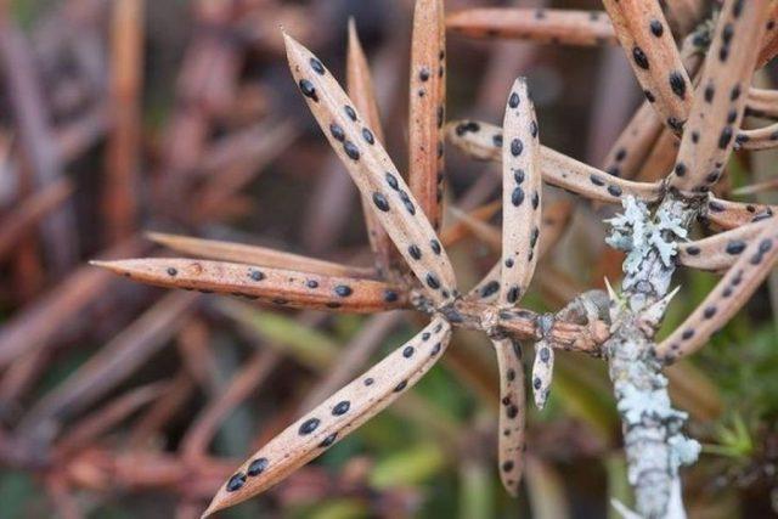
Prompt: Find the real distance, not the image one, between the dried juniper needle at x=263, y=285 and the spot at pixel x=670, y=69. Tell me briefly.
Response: roughly 1.6 centimetres

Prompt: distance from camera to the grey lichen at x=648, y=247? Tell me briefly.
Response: 5.3 centimetres or so.

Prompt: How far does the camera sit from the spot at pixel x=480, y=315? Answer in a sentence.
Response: It's 5.6 centimetres away.

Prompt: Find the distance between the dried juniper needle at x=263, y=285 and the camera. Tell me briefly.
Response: Close to 5.6 centimetres.

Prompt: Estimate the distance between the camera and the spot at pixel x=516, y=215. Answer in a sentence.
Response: I'd say 5.5 centimetres.

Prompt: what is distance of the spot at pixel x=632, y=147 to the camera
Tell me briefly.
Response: Somewhere near 6.3 centimetres.

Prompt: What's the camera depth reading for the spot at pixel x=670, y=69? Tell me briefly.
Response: Around 5.5 centimetres.

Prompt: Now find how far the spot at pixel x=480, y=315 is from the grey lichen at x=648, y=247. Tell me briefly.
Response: Estimated: 0.7 centimetres.

